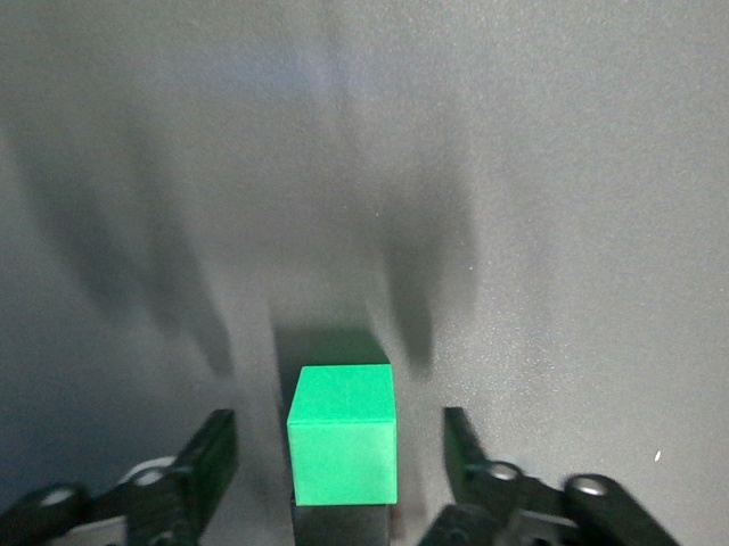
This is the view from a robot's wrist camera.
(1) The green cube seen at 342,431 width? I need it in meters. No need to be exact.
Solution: ~0.03 meters
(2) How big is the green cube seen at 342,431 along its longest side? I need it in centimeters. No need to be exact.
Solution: ~5 centimeters
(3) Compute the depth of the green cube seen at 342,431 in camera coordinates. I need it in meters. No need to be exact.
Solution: ~0.13 meters
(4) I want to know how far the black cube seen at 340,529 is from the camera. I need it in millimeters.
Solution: ~149 millimeters
